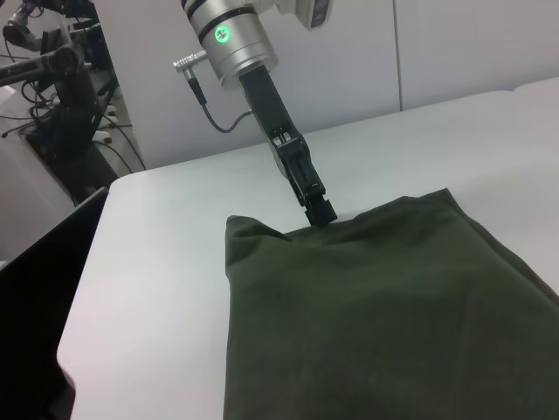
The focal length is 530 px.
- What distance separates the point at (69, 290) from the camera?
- The point at (69, 290) lies at roughly 0.60 m from the camera.
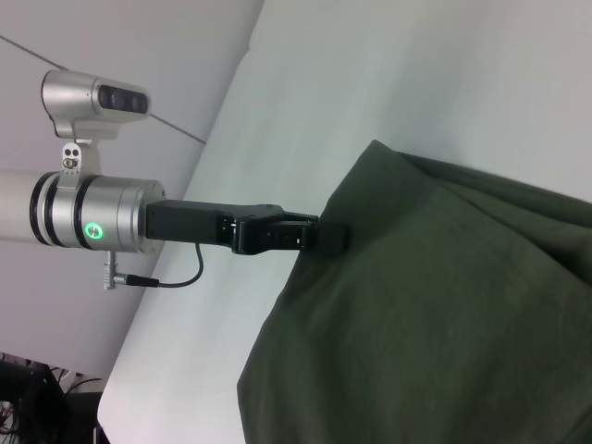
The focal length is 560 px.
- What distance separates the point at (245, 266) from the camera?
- The point at (245, 266) lies at roughly 0.58 m from the camera.
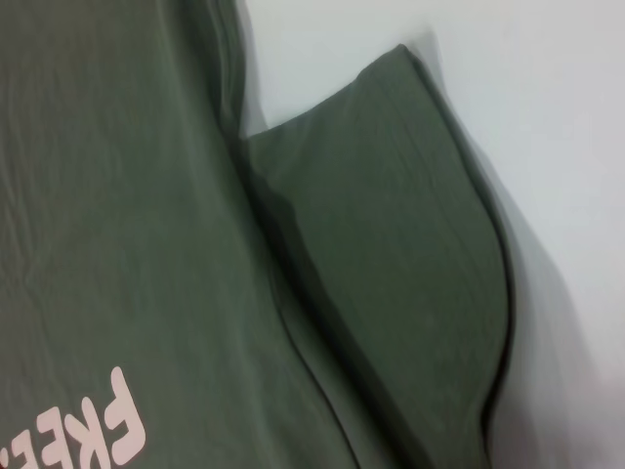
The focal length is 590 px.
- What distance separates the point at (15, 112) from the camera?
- The point at (15, 112) lies at roughly 0.40 m from the camera.
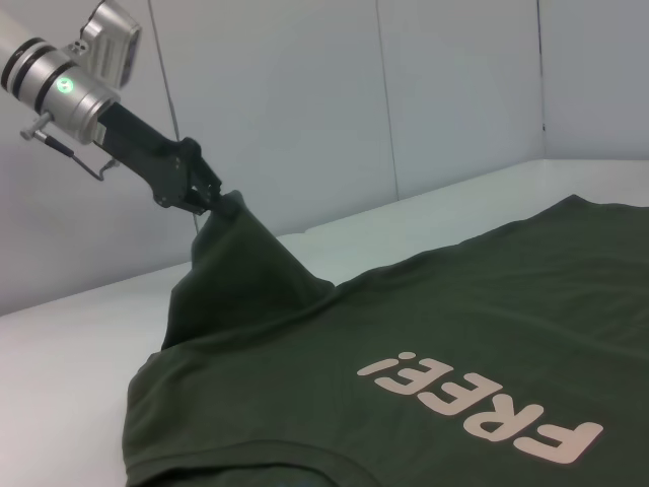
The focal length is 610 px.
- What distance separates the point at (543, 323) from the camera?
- The point at (543, 323) lies at roughly 0.50 m from the camera.
